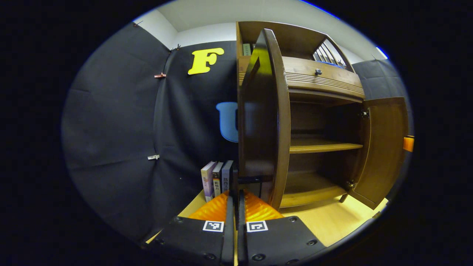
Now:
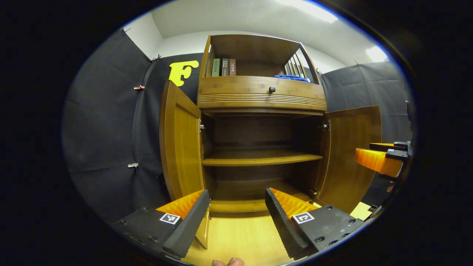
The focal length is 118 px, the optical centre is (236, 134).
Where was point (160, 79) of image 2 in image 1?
[182, 66]
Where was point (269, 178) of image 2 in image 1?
[302, 171]
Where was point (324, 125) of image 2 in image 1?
[364, 113]
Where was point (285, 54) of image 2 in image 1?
[313, 43]
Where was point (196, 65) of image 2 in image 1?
[221, 52]
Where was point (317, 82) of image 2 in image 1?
[352, 71]
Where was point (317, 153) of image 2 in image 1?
[357, 142]
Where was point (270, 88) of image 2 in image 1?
[316, 71]
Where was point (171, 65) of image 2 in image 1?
[194, 52]
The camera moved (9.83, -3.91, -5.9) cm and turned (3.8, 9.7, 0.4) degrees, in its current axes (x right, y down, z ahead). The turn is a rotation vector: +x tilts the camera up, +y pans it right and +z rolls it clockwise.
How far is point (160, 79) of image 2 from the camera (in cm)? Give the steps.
Same point in image 1: (182, 66)
Lens distortion: too large to triangulate
Estimated depth ≈ 78.5 cm
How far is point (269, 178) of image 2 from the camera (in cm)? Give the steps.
Same point in image 1: (302, 171)
Lens distortion: too large to triangulate
Estimated depth ≈ 82.0 cm
